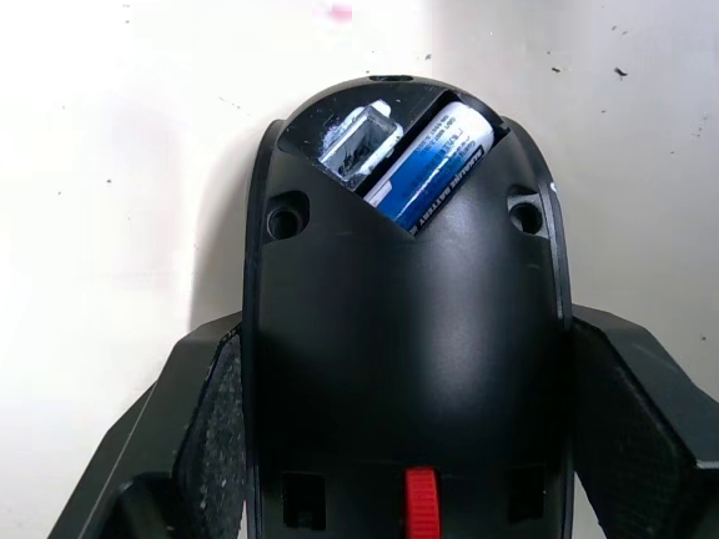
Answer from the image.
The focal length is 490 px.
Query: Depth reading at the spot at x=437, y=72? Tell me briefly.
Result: Maybe 11.8 centimeters.
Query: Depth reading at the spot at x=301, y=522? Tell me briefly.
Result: Maybe 7.8 centimeters.
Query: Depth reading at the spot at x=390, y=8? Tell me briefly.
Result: Maybe 12.2 centimeters.
